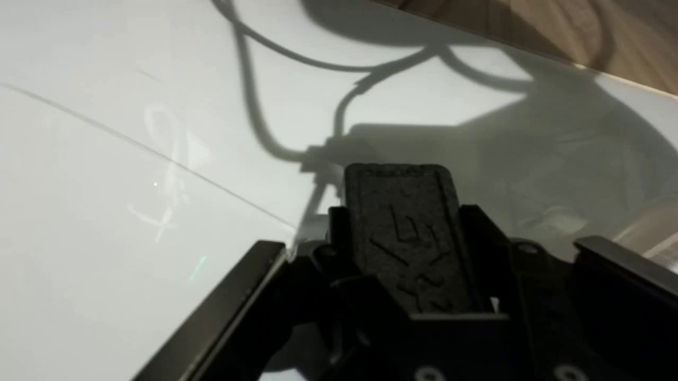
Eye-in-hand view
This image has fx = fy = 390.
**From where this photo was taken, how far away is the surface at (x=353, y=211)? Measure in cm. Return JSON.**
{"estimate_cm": 16}

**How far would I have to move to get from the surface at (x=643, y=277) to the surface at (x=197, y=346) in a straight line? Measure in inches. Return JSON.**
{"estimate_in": 5}

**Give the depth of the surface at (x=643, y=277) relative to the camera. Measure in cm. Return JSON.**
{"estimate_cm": 11}

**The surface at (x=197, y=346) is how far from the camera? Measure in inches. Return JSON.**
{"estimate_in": 3}

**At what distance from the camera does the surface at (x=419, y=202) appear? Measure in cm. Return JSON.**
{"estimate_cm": 17}

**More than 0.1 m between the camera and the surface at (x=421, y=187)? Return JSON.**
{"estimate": true}

